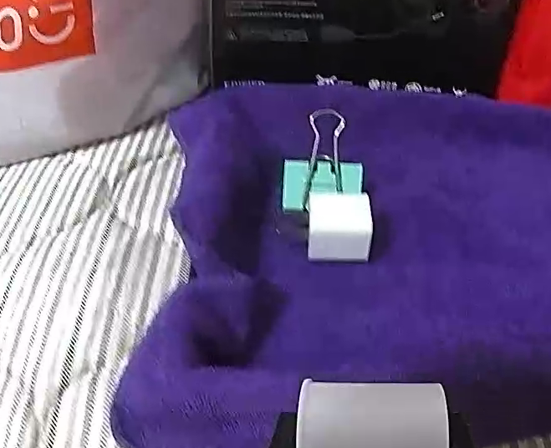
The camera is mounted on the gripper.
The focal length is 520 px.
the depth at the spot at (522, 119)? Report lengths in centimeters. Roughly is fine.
The range from the camera to the spot at (522, 119) is 31 cm.
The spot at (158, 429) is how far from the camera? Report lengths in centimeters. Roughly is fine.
The distance from the camera to the spot at (158, 429) is 17 cm.
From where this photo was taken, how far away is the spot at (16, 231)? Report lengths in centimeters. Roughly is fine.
From the lens, the spot at (16, 231) is about 28 cm away.
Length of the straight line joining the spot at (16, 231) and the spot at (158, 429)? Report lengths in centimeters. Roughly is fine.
Measured point to point, the spot at (16, 231) and the spot at (158, 429) are 17 cm apart.
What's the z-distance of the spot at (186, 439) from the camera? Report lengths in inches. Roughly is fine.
The camera is separated from the spot at (186, 439) by 7 in.
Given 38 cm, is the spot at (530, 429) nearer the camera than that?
yep
